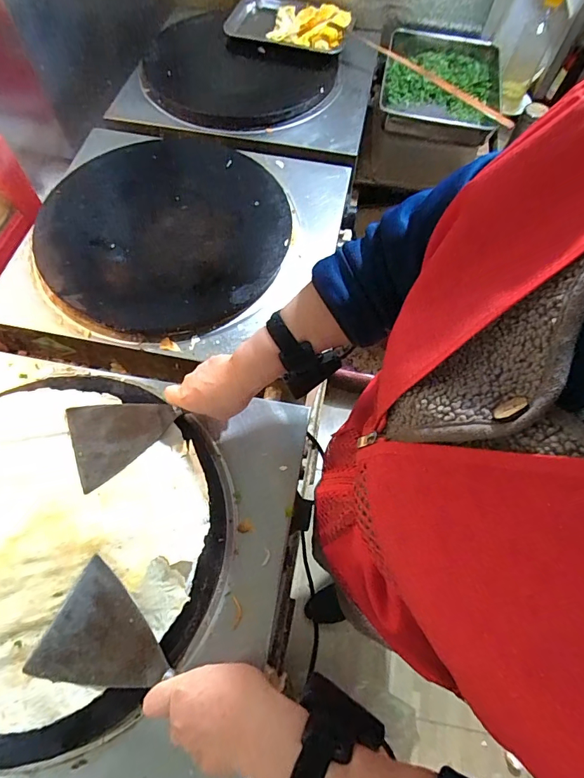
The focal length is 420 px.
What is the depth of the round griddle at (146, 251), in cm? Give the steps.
Edge pixels: (32, 237), (292, 237)
Actual size ≈ 41.7 cm
Apparent size = 292 - 32 = 260 px
Depth = focal length · actual size / apparent size = 420 · 41.7 / 260 = 67.4 cm
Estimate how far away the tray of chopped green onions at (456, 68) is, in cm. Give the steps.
Edge pixels: (385, 67), (500, 88)
Actual size ≈ 24.8 cm
Apparent size = √((500 - 385)² + (88 - 67)²) = 117 px
Depth = focal length · actual size / apparent size = 420 · 24.8 / 117 = 89.0 cm
